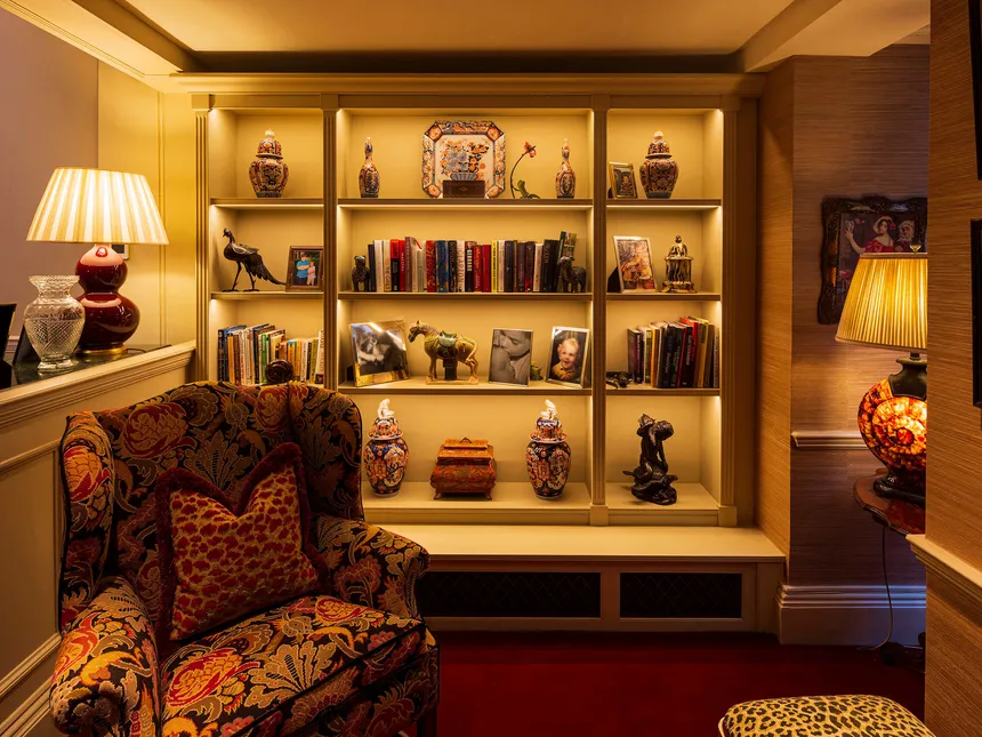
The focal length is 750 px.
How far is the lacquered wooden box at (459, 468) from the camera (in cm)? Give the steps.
Edge pixels: (431, 473), (496, 473)
Physical span ~ 28.8 cm
Span in pixels = 496 - 431 = 65 px
Depth = focal length * physical span / span in pixels = 750 * 28.8 / 65 = 332.3 cm
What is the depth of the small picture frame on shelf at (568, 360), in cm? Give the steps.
Edge pixels: (572, 327), (566, 385)
Physical span ~ 26.0 cm
Span in pixels = sqrt((572 - 566)**2 + (385 - 327)**2) = 58 px
Depth = focal length * physical span / span in pixels = 750 * 26.0 / 58 = 336.2 cm
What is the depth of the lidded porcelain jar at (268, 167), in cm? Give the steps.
Edge pixels: (268, 130), (268, 198)
Physical span ~ 29.5 cm
Span in pixels = 198 - 130 = 68 px
Depth = focal length * physical span / span in pixels = 750 * 29.5 / 68 = 325.4 cm
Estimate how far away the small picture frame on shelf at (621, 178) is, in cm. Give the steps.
Edge pixels: (623, 162), (623, 198)
Physical span ~ 15.9 cm
Span in pixels = 198 - 162 = 36 px
Depth = focal length * physical span / span in pixels = 750 * 15.9 / 36 = 331.2 cm
